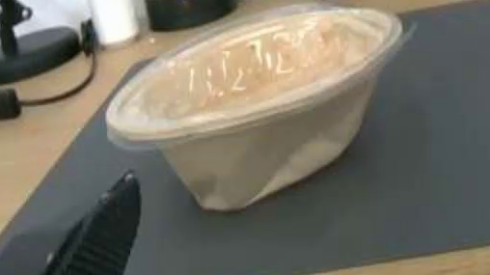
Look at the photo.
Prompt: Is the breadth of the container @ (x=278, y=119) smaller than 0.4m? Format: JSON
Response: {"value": true}

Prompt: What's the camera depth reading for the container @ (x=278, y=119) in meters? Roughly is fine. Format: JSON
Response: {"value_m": 0.26}

